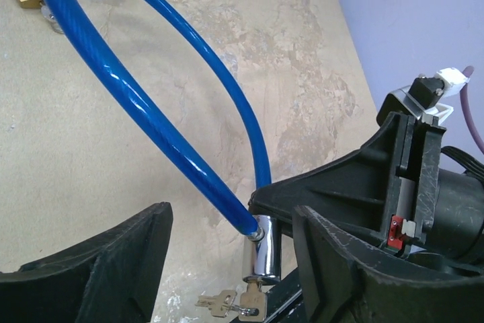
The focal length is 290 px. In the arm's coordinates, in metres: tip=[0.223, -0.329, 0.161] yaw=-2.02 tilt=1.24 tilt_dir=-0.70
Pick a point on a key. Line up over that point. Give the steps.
Key: at (253, 297)
Going straight down, the gripper lands at: (226, 212)
Gap right in the picture ≈ 0.033 m
Gap up in the picture ≈ -0.045 m
Picture right, in the arm's axes = (cos(yaw), sin(yaw)) = (cos(-2.02), sin(-2.02)) = (-0.434, -0.901)
Picture up, in the arm's axes = (-sin(yaw), cos(yaw)) = (0.901, -0.434)
Move = gap right * picture right + gap up * picture up = 0.033 * (-0.434, -0.901) + (-0.045) * (0.901, -0.434) = (-0.055, -0.010) m
New position = tip + move = (0.223, -0.329) + (-0.055, -0.010) = (0.168, -0.339) m
Length of the move = sqrt((-0.055)^2 + (-0.010)^2) = 0.056 m
Lined up already (within 0.02 m)? 0.056 >= 0.02, so no
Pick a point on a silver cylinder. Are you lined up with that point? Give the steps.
Silver cylinder: at (262, 252)
Going straight down, the gripper lands at: (226, 212)
Gap right in the picture ≈ 0.036 m
Gap up in the picture ≈ -0.019 m
Picture right, in the arm's axes = (cos(yaw), sin(yaw)) = (cos(-2.02), sin(-2.02)) = (-0.434, -0.901)
Picture up, in the arm's axes = (-sin(yaw), cos(yaw)) = (0.901, -0.434)
Move = gap right * picture right + gap up * picture up = 0.036 * (-0.434, -0.901) + (-0.019) * (0.901, -0.434) = (-0.033, -0.024) m
New position = tip + move = (0.223, -0.329) + (-0.033, -0.024) = (0.190, -0.353) m
Length of the move = sqrt((-0.033)^2 + (-0.024)^2) = 0.041 m
Lined up (within 0.02 m)? 0.041 >= 0.02, so no
